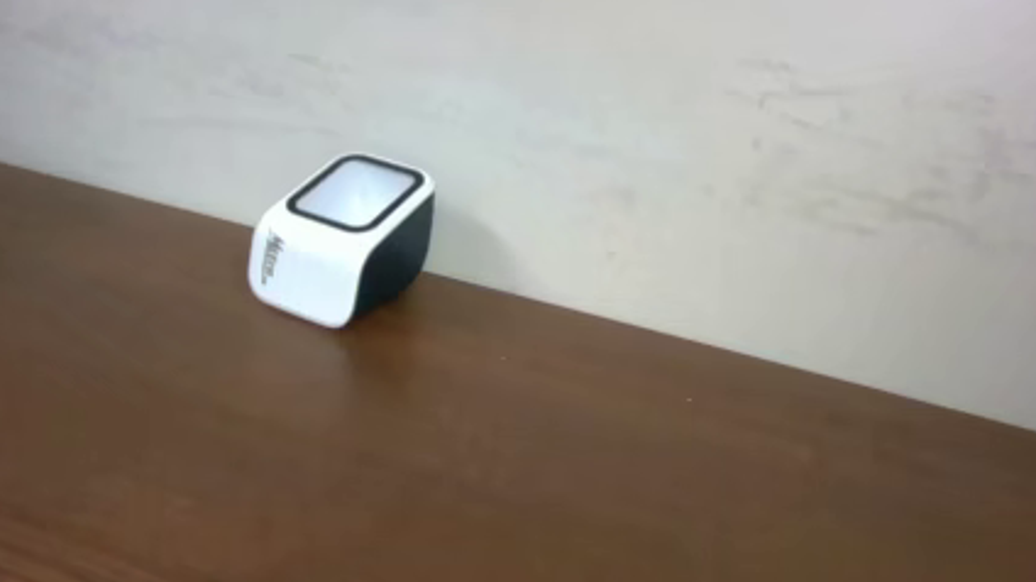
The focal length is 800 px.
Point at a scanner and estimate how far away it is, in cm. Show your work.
Position in the image: (345, 238)
Opposite edges: (262, 218), (423, 261)
Size in pixels = √((423 − 262)² + (261 − 218)²) = 167 px
Physical size ≈ 12.1 cm
Depth = focal length × physical size ÷ size in pixels = 800 × 12.1 ÷ 167 = 58.0 cm
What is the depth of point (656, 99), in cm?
56.3
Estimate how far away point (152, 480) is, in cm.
38.3
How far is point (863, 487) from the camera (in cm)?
48.1
